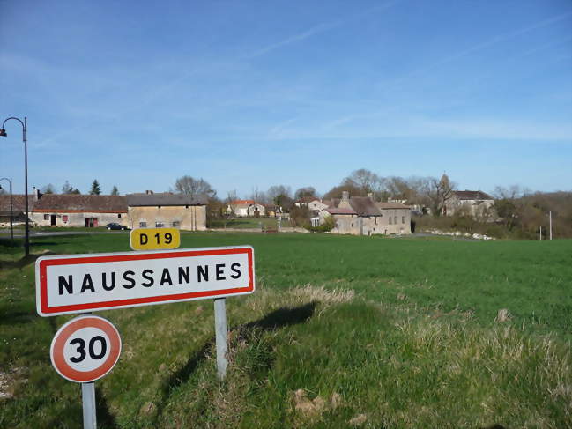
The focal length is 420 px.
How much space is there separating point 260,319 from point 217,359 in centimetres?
203

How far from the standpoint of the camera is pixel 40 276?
2873mm

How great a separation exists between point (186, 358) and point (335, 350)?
6.71 ft

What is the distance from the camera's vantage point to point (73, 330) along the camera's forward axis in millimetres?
2698

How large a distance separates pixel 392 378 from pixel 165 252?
2.36 m

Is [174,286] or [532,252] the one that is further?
[532,252]

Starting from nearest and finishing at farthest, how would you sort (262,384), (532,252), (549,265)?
(262,384) → (549,265) → (532,252)

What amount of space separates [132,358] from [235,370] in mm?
3094

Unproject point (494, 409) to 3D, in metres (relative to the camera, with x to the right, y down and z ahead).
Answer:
(1.65, 1.55, 3.36)

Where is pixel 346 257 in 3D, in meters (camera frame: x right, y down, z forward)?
(4.03, 2.87, 28.03)

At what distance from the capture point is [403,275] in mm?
18447

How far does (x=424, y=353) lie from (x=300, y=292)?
354 centimetres

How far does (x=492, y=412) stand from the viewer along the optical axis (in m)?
3.32

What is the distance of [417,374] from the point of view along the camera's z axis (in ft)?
12.9

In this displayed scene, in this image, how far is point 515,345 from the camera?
14.2 ft

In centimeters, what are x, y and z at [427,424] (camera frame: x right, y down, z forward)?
(108, 161, 325)

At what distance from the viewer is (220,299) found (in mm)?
4036

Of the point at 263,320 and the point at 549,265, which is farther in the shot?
the point at 549,265

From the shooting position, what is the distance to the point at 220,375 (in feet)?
13.2

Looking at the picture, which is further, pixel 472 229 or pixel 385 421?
pixel 472 229

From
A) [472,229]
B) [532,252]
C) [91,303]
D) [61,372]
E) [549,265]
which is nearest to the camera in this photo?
[61,372]

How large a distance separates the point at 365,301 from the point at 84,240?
143ft

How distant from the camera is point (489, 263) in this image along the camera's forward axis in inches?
922
